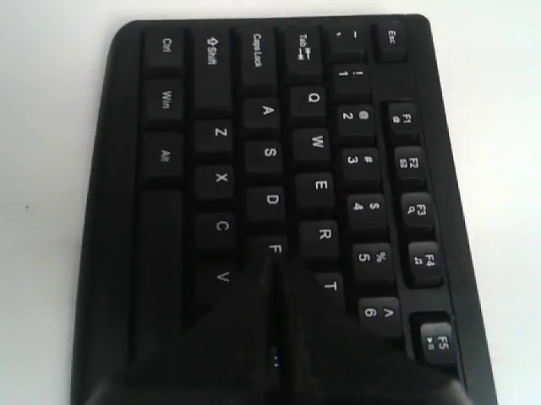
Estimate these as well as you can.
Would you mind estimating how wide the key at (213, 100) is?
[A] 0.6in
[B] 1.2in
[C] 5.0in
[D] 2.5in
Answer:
[A] 0.6in
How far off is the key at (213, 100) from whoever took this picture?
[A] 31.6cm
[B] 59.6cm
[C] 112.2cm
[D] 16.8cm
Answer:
[D] 16.8cm
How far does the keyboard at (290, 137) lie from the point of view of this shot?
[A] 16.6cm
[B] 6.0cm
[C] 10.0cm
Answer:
[A] 16.6cm
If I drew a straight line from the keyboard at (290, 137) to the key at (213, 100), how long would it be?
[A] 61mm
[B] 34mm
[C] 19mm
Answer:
[B] 34mm
